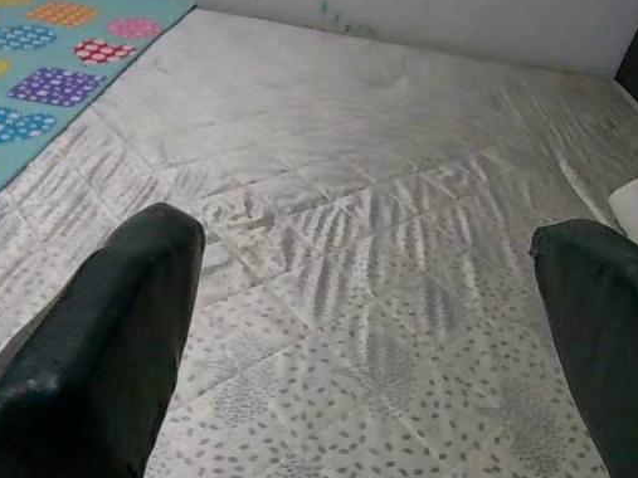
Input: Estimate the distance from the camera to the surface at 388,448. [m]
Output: 0.490 metres
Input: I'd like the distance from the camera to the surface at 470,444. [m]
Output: 0.504 metres
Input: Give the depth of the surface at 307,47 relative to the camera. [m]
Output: 1.249 metres
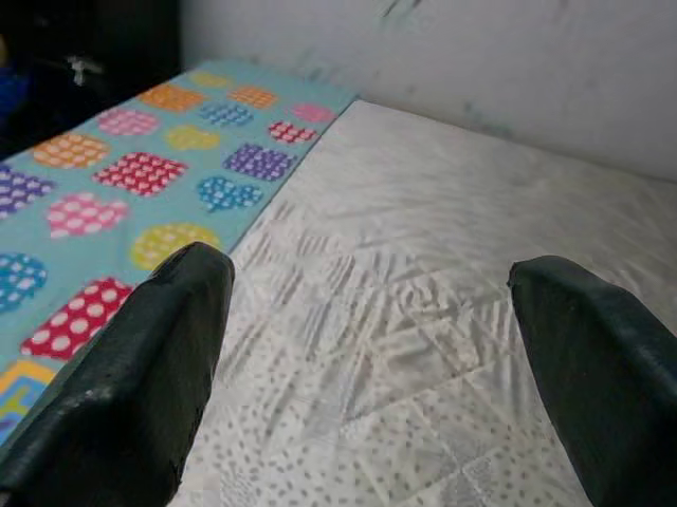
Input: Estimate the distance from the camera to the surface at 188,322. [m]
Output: 0.071 metres
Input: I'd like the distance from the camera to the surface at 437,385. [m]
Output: 0.549 metres
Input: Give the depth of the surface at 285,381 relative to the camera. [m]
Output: 0.516 metres
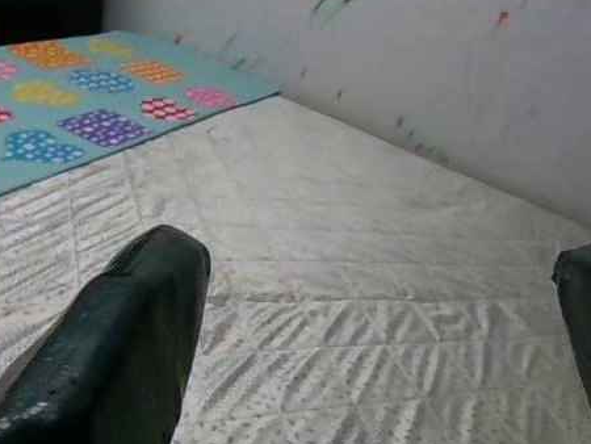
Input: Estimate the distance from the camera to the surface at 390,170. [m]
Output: 1.258 metres
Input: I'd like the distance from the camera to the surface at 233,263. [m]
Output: 0.797 metres
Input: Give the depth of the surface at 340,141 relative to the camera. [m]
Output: 1.333 metres
